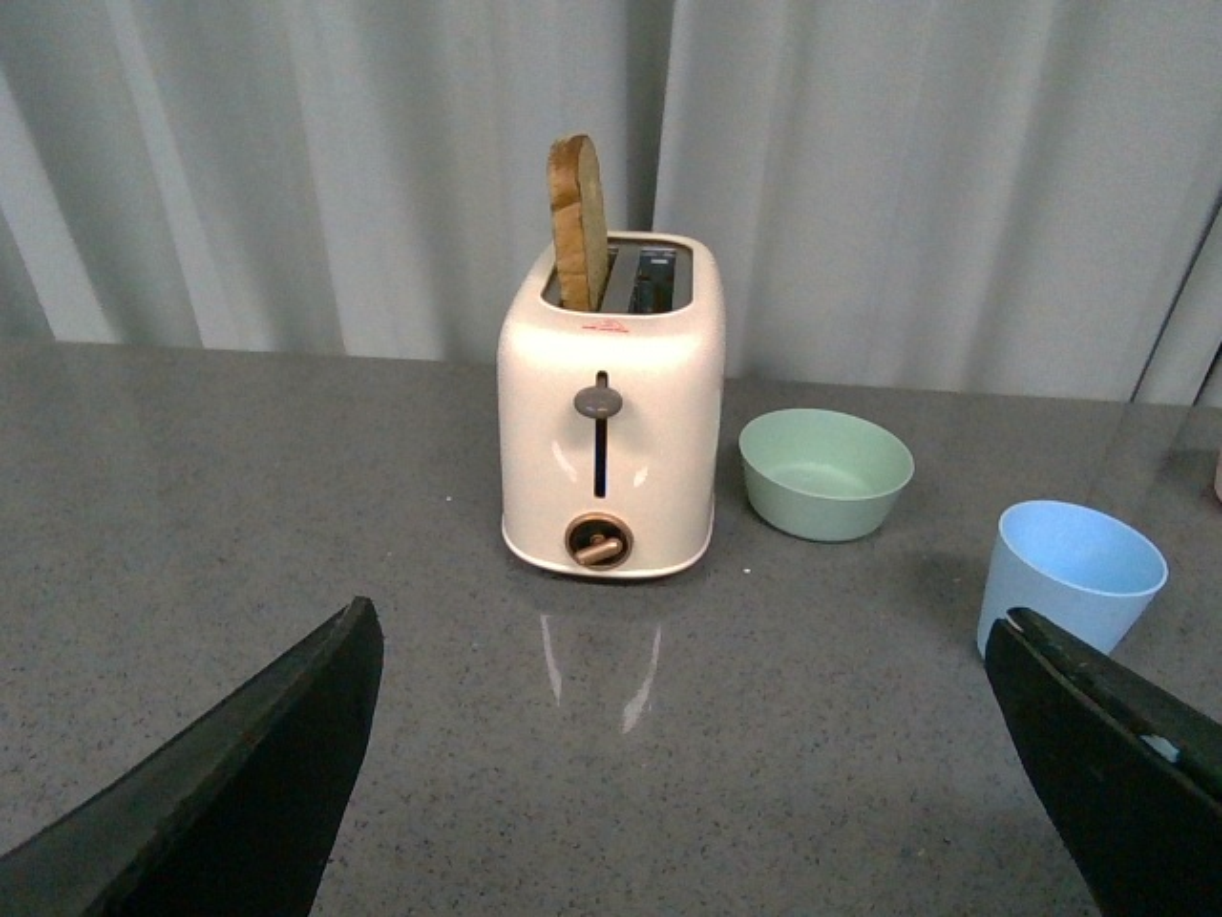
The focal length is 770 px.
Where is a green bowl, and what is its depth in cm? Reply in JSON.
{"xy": [825, 472], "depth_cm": 58.6}
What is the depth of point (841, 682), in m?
0.409
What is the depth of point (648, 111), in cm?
61.7
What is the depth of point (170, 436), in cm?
62.4
